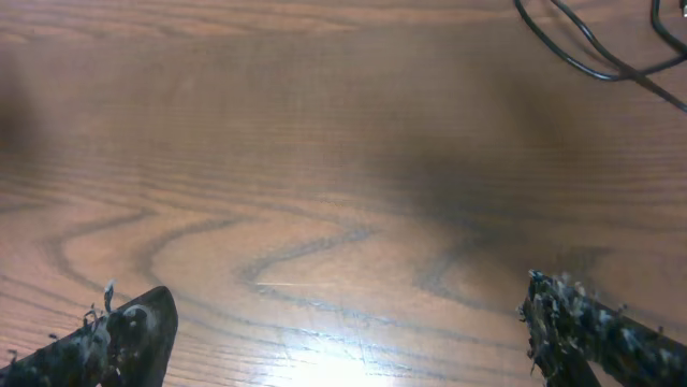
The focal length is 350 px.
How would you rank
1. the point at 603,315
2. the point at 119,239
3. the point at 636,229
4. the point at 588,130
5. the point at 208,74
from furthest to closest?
the point at 208,74
the point at 119,239
the point at 588,130
the point at 636,229
the point at 603,315

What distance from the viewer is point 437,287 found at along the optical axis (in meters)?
0.25

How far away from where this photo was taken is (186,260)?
0.28 meters

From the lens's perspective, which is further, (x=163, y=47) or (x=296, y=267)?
(x=163, y=47)

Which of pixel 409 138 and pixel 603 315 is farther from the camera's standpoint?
pixel 409 138

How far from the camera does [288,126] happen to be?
298 mm

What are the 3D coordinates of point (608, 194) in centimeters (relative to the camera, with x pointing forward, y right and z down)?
(24.1, 18.7, 0.1)

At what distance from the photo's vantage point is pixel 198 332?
26.8 centimetres

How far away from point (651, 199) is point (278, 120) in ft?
0.93

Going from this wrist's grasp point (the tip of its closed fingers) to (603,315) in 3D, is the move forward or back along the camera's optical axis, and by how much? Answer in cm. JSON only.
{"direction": "back", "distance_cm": 2.7}

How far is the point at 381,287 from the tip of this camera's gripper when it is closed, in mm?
164

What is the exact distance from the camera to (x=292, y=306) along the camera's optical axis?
26.0 centimetres

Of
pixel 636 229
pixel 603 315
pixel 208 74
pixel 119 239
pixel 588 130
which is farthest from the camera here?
pixel 208 74

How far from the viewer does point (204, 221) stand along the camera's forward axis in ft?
0.95

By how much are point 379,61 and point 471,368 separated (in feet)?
0.80

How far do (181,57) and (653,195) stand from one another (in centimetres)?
40.5

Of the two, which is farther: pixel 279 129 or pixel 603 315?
pixel 279 129

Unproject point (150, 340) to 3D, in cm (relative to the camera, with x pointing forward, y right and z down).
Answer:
(8.5, -4.7, 3.6)

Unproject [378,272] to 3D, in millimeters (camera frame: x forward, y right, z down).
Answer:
(256, 28, 59)

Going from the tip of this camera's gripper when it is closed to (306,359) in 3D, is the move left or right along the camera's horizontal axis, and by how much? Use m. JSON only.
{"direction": "left", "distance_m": 0.024}

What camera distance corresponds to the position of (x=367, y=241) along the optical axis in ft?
0.86

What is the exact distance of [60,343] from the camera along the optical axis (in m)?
0.07

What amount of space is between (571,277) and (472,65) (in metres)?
0.17

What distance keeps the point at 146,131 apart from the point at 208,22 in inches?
4.90

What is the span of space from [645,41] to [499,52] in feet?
0.34

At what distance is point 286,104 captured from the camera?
0.30 metres

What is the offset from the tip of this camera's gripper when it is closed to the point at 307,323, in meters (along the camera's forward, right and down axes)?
(0.161, -0.024, 0.061)
